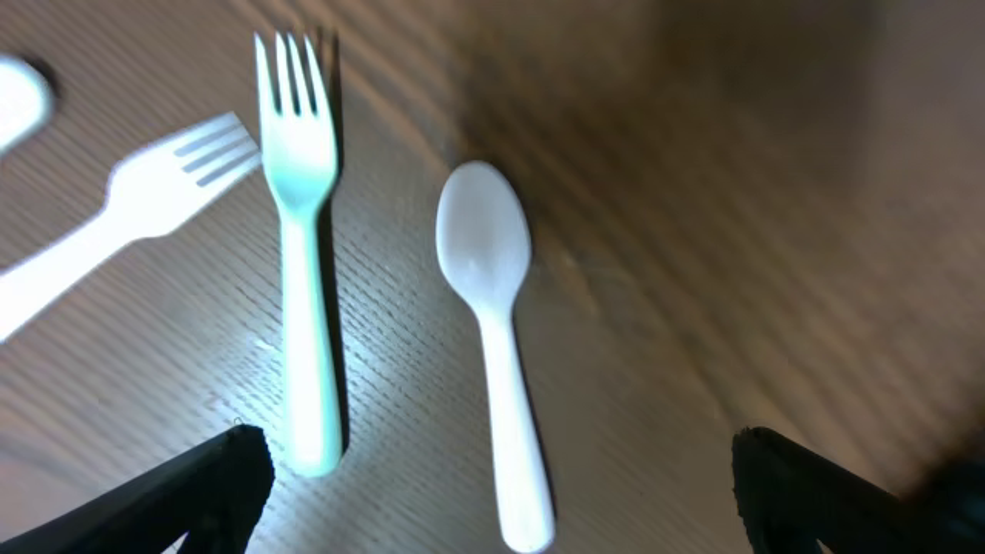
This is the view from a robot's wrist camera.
If something struck the mint-green plastic fork at <299, 146> on its right as seen in the photo, would the mint-green plastic fork at <299, 146> move toward the middle or the edge of the frame?
Answer: The edge
If arms enter from the left and right edges of the photo and the nearer arm always does the grasp, should the left arm take the mint-green plastic fork at <299, 146>?
Answer: Yes
Would tapping the white fork at <170, 179> from the right move it closer to the middle of the image?
Answer: No
Relative to the white fork at <170, 179>, is the camera's pointing error a rightward one?
Answer: Yes
